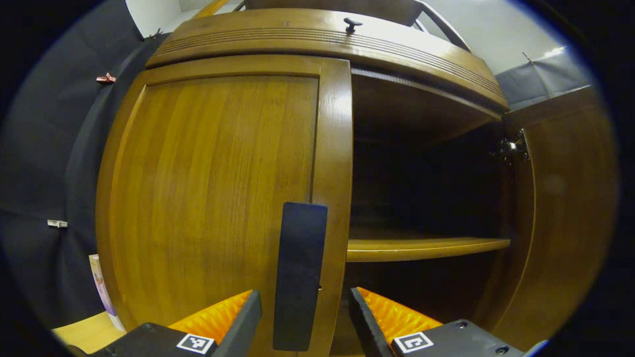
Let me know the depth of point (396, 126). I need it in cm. Around 39.5 cm.
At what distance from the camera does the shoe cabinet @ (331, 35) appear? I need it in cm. Around 21.8 cm.
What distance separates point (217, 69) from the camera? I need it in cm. Around 19.0 cm.
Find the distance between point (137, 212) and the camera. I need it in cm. Around 15.4 cm.
